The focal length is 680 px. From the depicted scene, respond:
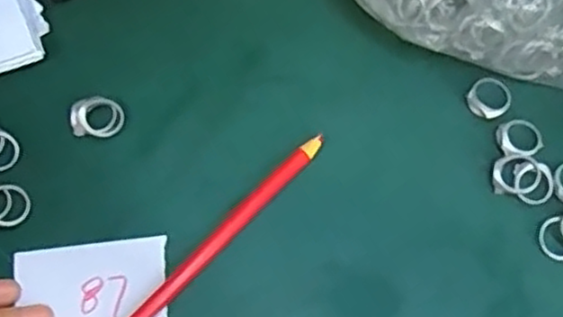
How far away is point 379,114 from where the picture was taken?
0.37 metres

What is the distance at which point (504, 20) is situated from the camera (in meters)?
0.33

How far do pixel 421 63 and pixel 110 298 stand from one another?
208 mm

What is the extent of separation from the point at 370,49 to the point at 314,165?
76mm

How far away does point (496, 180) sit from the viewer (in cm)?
35.3

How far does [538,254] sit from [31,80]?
0.935ft

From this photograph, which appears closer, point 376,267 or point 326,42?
point 376,267

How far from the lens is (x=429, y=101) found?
14.59 inches

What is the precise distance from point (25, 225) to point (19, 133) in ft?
0.17

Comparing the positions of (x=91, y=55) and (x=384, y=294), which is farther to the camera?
(x=91, y=55)

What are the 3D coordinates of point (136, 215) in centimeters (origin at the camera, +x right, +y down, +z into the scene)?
(-7.5, 3.0, 35.5)

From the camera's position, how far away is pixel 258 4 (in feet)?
1.29

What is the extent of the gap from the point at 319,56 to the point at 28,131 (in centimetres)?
16.3

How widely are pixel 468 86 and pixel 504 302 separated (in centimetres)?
11.6

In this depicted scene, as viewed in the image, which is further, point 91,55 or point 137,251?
point 91,55

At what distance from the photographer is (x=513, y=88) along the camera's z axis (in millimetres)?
373

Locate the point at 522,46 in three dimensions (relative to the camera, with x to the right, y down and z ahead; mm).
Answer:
(122, -57, 346)

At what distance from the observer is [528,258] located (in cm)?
34.3

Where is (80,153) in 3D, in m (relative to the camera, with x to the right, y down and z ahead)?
(-0.107, -0.003, 0.366)

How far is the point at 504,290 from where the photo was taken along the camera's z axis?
1.110 ft

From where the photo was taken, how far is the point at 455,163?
356 millimetres
